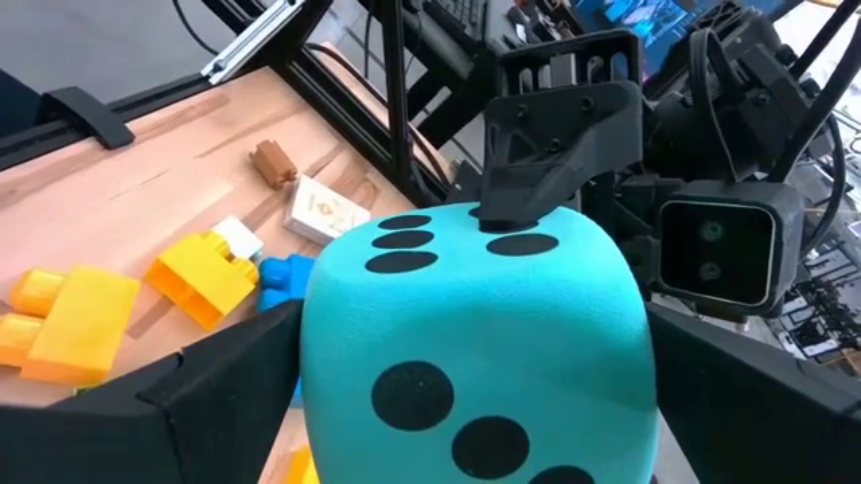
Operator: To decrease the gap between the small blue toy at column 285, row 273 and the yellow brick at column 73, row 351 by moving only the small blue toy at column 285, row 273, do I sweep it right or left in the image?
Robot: left
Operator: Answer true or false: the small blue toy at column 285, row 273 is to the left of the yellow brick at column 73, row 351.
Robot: false
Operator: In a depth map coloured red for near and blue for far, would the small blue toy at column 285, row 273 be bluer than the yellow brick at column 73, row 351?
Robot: yes
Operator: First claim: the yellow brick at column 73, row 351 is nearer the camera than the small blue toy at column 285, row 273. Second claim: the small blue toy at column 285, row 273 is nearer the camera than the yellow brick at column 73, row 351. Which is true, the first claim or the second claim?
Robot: the first claim
